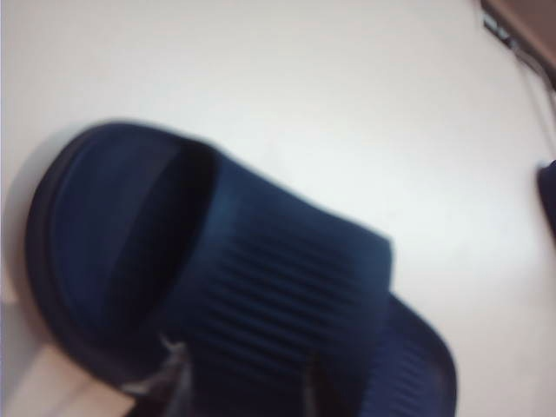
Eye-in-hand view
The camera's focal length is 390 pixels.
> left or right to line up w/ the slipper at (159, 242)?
Left.
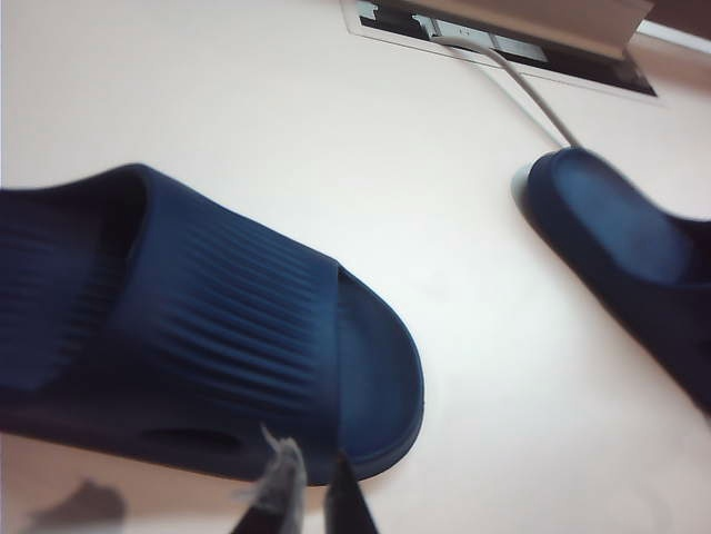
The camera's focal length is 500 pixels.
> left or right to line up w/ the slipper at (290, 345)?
Left.
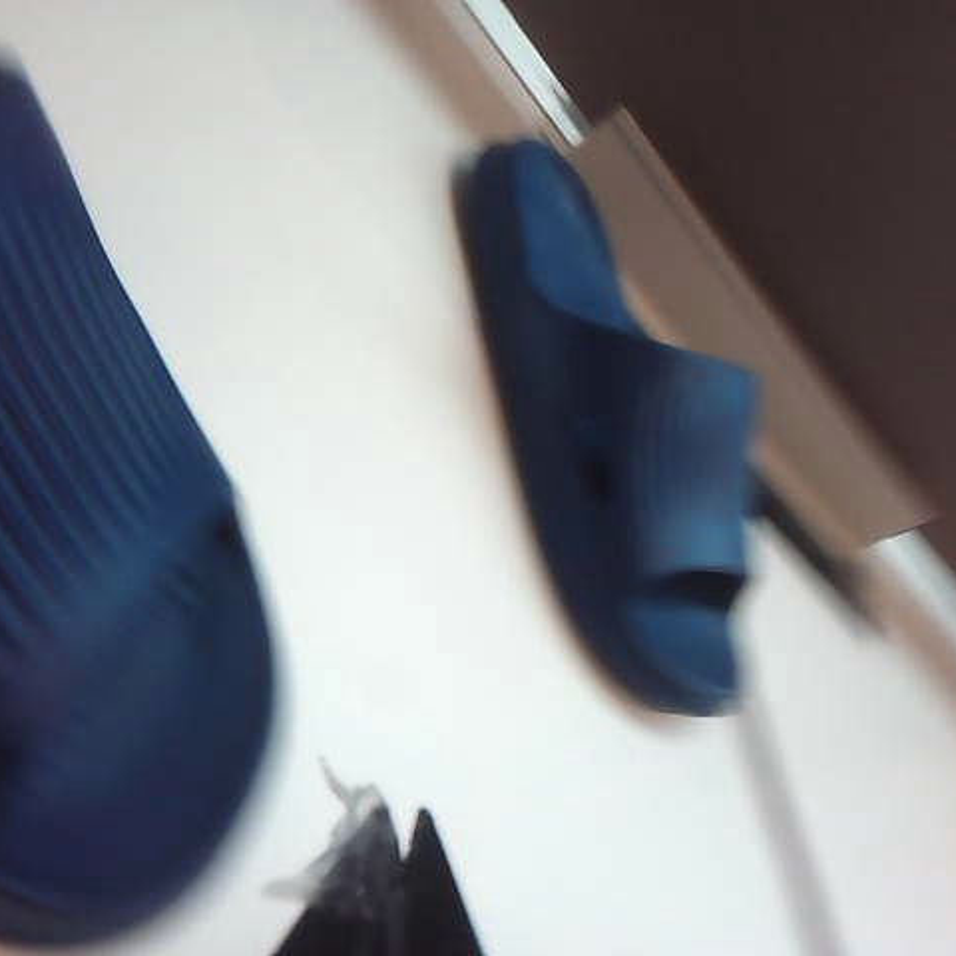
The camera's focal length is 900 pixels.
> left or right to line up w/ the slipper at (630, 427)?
Right.
